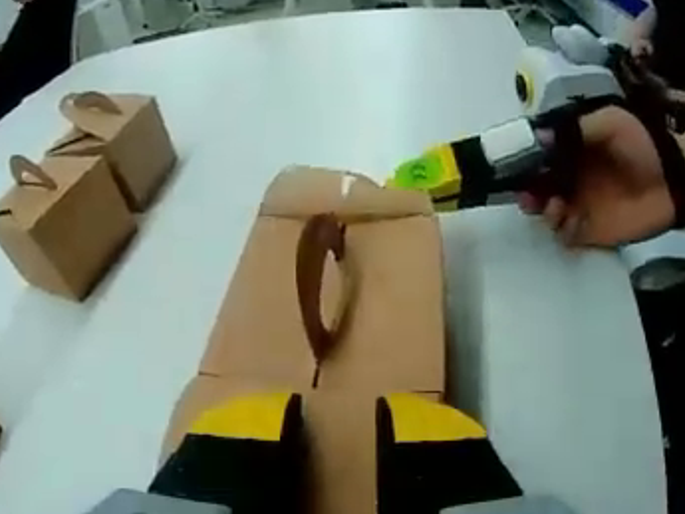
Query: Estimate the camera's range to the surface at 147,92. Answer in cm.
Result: 62.4 cm
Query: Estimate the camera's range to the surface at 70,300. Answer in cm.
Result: 30.6 cm
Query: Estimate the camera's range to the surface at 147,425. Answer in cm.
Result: 22.6 cm
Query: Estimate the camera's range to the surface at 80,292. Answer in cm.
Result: 29.9 cm
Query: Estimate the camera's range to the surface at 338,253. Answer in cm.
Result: 18.7 cm
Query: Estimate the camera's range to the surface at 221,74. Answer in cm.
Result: 62.4 cm
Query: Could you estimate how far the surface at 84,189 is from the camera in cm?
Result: 29.1 cm
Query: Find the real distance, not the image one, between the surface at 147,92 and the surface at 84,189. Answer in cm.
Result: 42.3 cm
